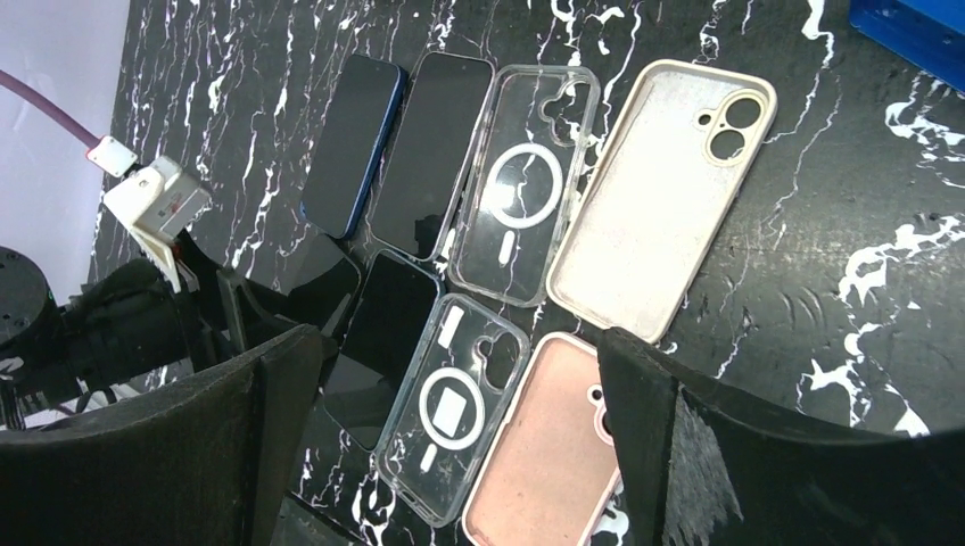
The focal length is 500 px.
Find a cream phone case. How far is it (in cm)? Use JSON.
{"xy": [698, 108], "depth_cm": 27.0}
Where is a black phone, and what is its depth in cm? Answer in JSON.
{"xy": [363, 375], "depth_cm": 38.7}
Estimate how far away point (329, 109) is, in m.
0.43
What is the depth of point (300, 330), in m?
0.14
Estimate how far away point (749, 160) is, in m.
0.25
